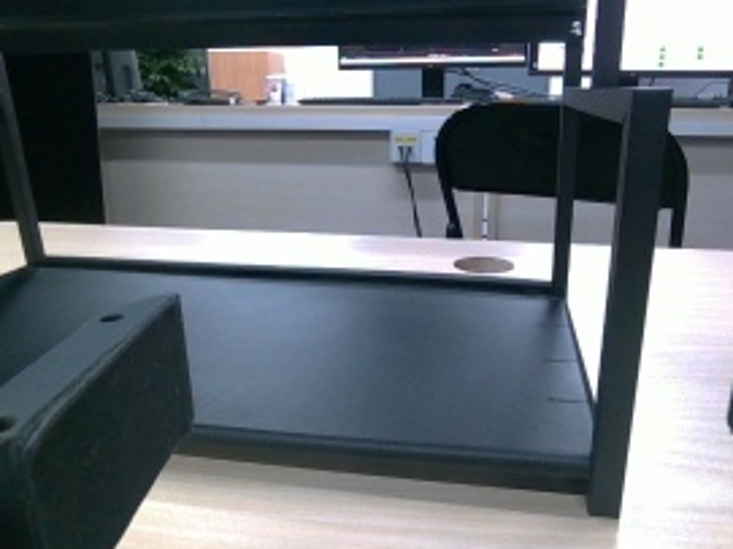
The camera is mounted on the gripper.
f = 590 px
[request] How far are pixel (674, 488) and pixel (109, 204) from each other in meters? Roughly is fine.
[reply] 1.9
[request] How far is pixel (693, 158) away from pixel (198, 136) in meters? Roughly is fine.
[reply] 1.3
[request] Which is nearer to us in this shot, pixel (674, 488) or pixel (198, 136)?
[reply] pixel (674, 488)
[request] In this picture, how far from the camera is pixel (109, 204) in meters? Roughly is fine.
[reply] 1.9
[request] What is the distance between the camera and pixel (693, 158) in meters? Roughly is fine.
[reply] 1.4
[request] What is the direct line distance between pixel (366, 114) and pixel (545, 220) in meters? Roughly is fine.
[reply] 0.6
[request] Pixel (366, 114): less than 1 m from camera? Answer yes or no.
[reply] No
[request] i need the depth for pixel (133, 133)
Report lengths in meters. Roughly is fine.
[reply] 1.8
